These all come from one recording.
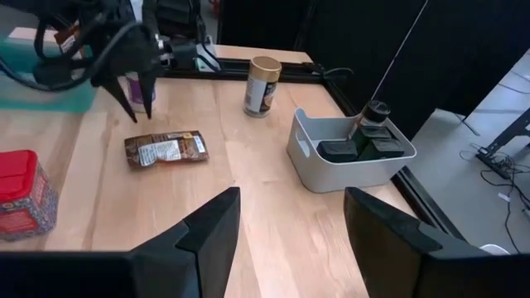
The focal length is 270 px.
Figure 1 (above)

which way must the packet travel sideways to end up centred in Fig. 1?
right

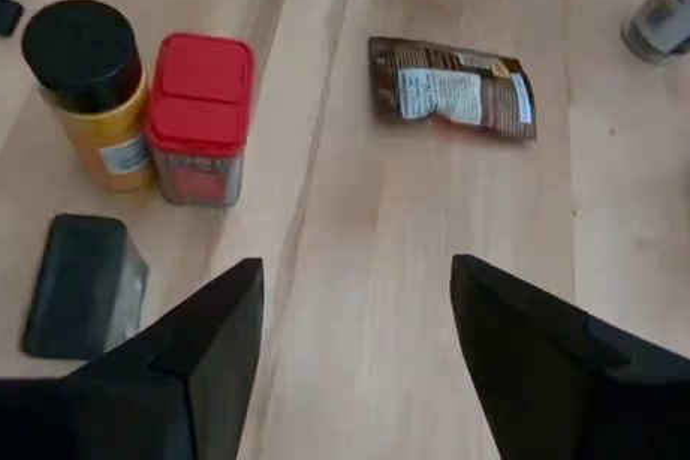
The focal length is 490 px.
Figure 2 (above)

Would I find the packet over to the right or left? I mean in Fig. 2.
right

